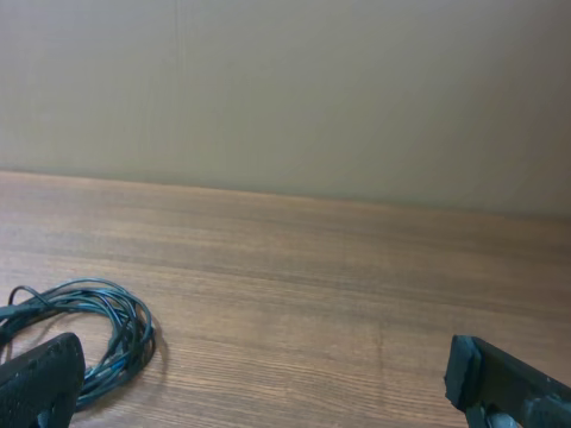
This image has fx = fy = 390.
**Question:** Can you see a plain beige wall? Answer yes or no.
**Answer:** Yes.

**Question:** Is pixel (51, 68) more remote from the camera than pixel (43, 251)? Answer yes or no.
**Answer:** Yes.

